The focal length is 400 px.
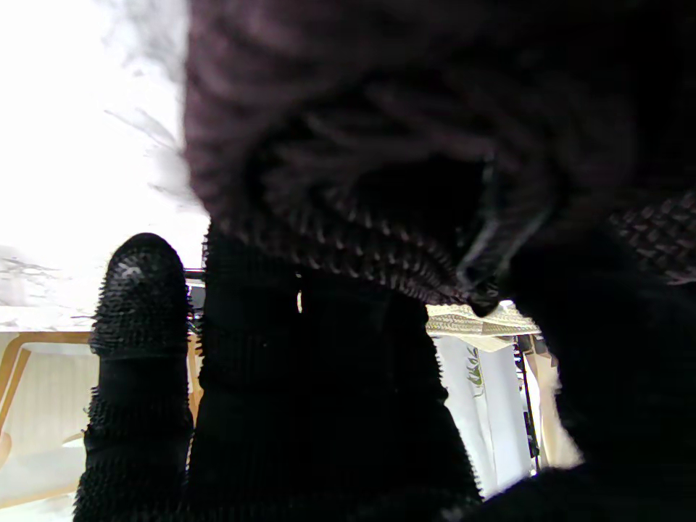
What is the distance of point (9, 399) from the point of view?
436mm

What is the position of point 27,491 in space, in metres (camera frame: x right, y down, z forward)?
(-0.364, 0.262, 0.421)

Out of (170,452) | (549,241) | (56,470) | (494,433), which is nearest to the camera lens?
(549,241)

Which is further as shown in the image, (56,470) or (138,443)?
(56,470)

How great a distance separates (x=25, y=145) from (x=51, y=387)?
525mm

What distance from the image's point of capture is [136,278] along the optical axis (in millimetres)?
92

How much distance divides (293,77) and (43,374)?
581mm

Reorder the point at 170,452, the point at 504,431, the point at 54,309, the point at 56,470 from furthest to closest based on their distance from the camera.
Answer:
1. the point at 504,431
2. the point at 56,470
3. the point at 54,309
4. the point at 170,452

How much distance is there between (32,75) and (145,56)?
0.021 metres

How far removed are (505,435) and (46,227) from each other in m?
1.720

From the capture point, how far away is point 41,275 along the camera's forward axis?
0.597 feet

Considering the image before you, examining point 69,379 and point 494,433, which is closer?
point 69,379

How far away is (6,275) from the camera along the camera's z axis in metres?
0.177

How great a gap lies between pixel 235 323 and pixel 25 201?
0.076 meters

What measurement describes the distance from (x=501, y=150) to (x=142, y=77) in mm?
62

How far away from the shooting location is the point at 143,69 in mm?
66

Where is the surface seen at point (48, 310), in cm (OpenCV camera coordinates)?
(-21.5, 3.6, 27.0)

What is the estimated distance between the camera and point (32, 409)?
0.449 m

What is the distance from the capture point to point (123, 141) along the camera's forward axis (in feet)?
0.278

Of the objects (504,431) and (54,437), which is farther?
(504,431)

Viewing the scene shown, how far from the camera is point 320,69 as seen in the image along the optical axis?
56 millimetres

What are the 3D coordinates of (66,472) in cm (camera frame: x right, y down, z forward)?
(-34.1, 25.6, 45.3)

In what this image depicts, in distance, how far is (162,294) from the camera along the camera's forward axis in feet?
0.312
